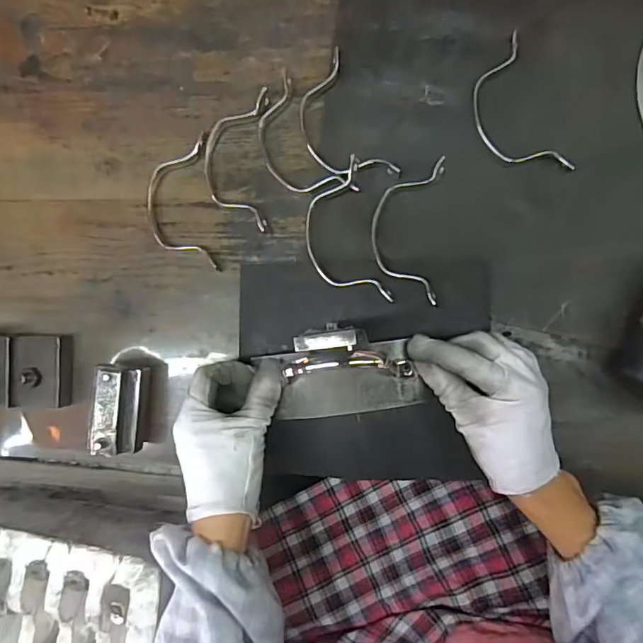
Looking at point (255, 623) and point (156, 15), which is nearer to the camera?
point (255, 623)

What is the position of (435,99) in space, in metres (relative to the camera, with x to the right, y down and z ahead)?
(0.096, -0.186, 0.424)

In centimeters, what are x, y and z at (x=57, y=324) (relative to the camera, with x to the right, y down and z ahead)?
(-24.4, 0.3, 46.9)

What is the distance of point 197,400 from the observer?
0.38m

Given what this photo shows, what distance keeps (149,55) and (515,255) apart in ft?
1.22

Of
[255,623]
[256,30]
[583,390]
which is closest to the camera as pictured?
[255,623]

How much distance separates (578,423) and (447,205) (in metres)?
0.20

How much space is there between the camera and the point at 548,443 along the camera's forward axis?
14.39 inches

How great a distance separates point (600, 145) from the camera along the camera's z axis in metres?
0.40

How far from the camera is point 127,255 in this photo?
459mm

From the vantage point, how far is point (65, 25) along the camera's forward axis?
0.47 metres

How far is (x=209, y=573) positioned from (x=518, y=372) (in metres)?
0.25

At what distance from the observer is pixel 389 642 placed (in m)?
0.45

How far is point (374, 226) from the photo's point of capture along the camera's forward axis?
423 millimetres

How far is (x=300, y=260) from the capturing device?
439 mm

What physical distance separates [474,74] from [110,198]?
1.099 feet

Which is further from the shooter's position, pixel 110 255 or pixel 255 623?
pixel 110 255

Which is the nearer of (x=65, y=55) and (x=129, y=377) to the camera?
(x=129, y=377)

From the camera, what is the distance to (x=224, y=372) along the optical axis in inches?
15.43

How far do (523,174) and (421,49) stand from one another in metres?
0.14

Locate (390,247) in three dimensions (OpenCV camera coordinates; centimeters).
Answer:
(5.8, -6.2, 42.4)

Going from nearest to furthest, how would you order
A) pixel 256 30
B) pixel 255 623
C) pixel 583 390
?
pixel 255 623 < pixel 583 390 < pixel 256 30
